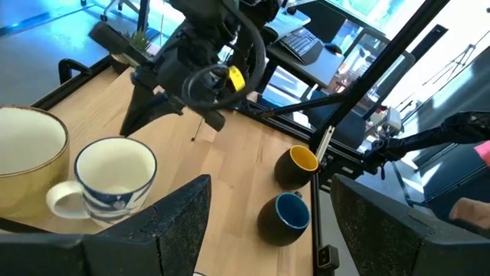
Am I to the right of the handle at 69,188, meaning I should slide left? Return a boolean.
true
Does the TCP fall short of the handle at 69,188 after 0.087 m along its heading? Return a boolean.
true
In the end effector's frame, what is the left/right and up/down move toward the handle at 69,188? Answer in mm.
229 mm to the left, then 102 mm down
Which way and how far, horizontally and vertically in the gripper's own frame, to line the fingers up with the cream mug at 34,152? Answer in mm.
223 mm to the left, then 39 mm down
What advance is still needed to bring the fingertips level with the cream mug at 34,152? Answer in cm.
12.8 cm
